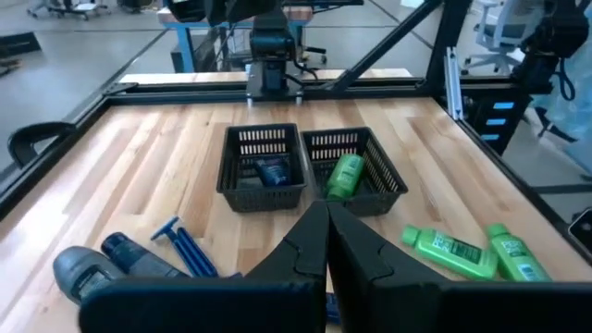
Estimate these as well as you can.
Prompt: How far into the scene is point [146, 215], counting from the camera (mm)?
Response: 399

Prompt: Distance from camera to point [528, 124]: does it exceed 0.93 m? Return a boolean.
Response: true

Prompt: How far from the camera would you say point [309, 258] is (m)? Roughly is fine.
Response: 0.07

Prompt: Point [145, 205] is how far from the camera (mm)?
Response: 415

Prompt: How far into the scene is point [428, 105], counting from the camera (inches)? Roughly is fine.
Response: 26

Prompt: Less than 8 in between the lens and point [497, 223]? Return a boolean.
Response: false

